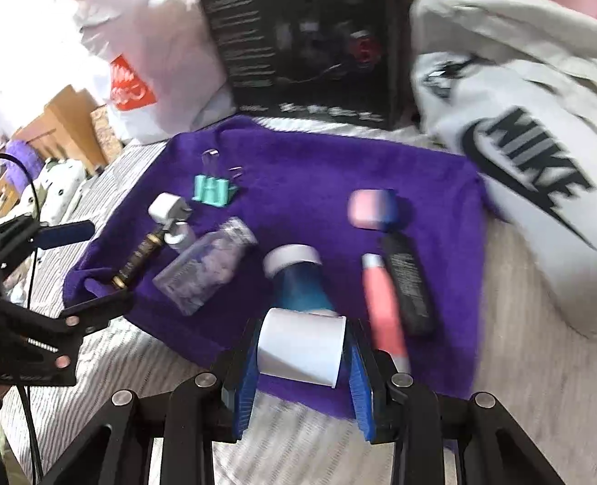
Straight-line distance, the headset box @ (298, 32) to the spot at pixel (215, 97): 6.2 in.
Along the camera's viewing axis, the spot at pixel (228, 192) is 10.3 in out.
The camera is separated from the headset box @ (298, 32) by 9.1 in.
Measured from the camera, the farther of the spot at pixel (114, 111) and the spot at pixel (360, 442) is the spot at pixel (114, 111).
In terms of distance to the camera, between the spot at pixel (499, 87) and the spot at pixel (222, 76) the larger belongs to the spot at pixel (222, 76).
Seen from the camera, the spot at pixel (215, 97) lies at a depth of 13.4 in.
The depth of the spot at pixel (341, 22) is 8.1 in.
